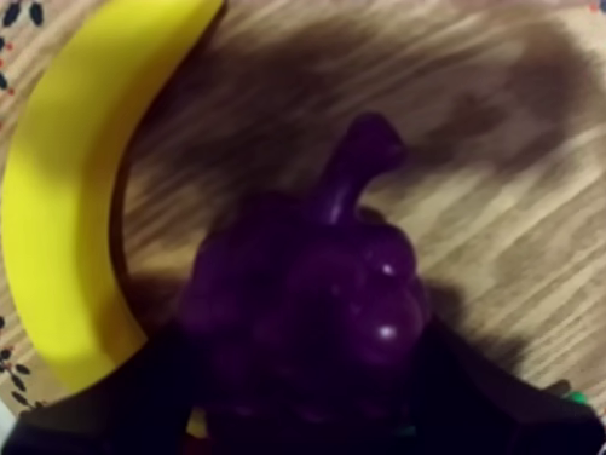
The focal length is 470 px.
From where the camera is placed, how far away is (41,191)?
0.109 meters

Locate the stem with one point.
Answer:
(361, 157)

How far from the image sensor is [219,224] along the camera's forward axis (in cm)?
14.7

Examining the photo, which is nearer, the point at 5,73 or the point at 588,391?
the point at 5,73

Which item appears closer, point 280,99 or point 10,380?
point 280,99

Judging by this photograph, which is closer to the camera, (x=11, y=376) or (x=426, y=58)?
(x=426, y=58)

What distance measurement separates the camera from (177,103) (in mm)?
134

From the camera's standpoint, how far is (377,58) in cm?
12.4

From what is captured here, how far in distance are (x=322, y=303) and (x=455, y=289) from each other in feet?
0.214

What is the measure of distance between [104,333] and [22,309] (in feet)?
0.091

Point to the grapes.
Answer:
[306,303]

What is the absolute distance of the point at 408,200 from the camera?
5.45 inches

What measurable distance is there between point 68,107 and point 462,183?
0.112 meters

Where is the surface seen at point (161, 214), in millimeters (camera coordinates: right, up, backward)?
(-46, 4, -147)

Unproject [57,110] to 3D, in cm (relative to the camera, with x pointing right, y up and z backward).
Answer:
(-6.1, 2.9, -10.2)

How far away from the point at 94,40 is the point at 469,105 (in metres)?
0.103

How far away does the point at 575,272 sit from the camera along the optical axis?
0.141m

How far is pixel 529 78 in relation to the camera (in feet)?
0.396

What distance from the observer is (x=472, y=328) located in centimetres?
15.2
